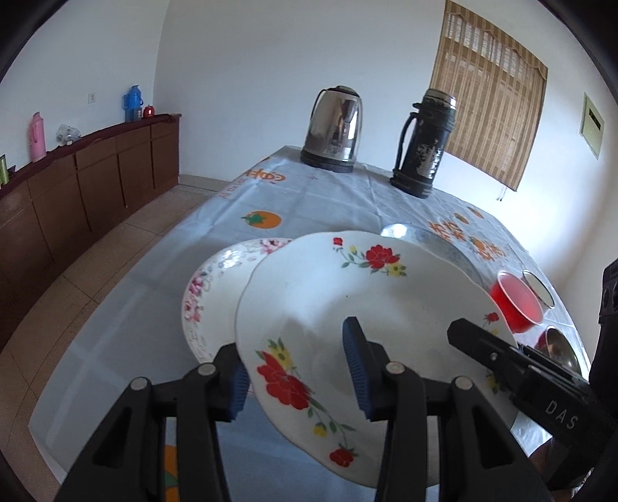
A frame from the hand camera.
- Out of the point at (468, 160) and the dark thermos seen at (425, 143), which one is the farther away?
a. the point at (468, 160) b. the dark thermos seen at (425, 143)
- a
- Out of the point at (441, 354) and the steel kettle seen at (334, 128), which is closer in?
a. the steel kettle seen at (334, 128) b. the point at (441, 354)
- b
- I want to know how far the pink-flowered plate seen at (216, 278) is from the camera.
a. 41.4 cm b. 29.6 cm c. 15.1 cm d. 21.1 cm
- d
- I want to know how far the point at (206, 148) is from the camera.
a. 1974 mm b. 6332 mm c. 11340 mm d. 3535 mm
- a
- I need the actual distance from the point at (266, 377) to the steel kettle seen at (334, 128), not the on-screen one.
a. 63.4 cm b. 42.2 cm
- a
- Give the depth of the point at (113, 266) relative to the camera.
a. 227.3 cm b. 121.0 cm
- b
